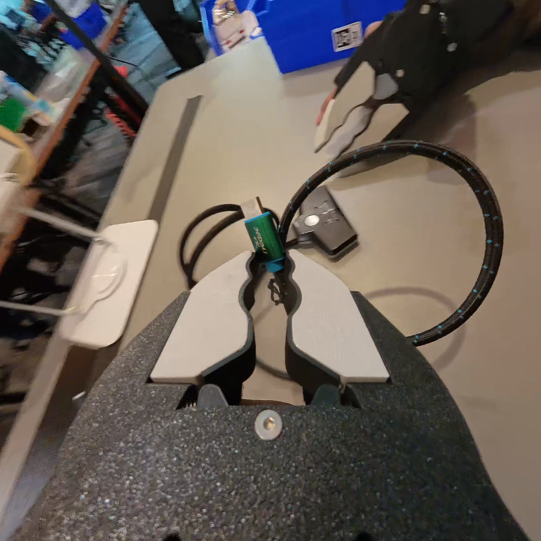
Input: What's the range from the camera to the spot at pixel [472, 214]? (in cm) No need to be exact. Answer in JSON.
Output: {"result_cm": 23}
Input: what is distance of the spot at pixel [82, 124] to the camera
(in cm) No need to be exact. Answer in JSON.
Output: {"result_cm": 147}
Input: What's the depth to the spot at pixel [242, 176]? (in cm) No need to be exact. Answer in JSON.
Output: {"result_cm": 38}
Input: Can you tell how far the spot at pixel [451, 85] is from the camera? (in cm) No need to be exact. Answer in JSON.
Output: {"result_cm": 29}
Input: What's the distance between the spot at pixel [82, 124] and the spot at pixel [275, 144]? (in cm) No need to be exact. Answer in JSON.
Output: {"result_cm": 180}
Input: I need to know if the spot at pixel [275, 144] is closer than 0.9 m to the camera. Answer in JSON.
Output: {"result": true}
